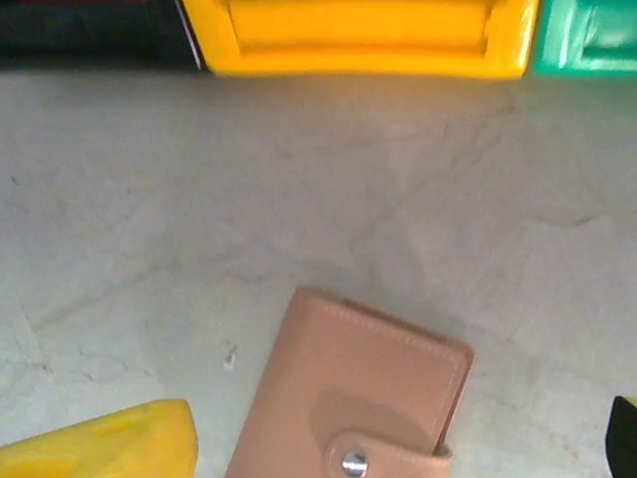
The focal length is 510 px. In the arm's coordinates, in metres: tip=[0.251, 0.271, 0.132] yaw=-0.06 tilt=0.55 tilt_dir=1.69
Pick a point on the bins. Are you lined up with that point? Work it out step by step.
Bins: pixel (360, 26)
Going straight down, the gripper lands at: (429, 346)
Offset right in the image ≈ -0.021 m
Offset up in the image ≈ 0.114 m
Image right, in the arm's axes = (cos(yaw), sin(yaw)) = (cos(-0.06), sin(-0.06)) = (0.998, -0.060)
Image up, in the arm's axes = (-sin(yaw), cos(yaw)) = (0.060, 0.998)
Move = offset right · image right + offset up · image up = -0.021 · (0.998, -0.060) + 0.114 · (0.060, 0.998) = (-0.014, 0.115) m
Target = tip + move = (0.251, 0.271) + (-0.014, 0.115) = (0.237, 0.386) m
Distance to move = √((-0.014)² + 0.115²) = 0.116 m
Lined up (within 0.02 m)? 0.116 ≥ 0.02, so no
